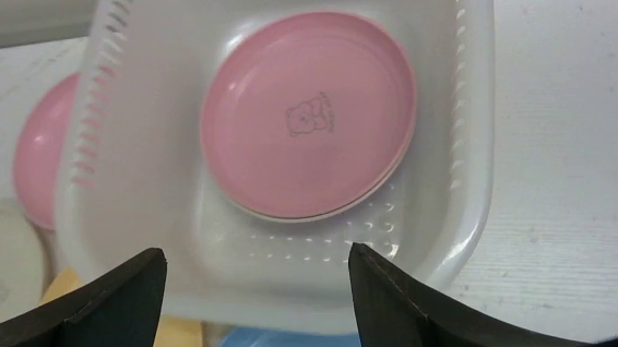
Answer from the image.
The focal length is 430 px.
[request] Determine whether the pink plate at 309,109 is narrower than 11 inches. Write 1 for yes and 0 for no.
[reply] 1
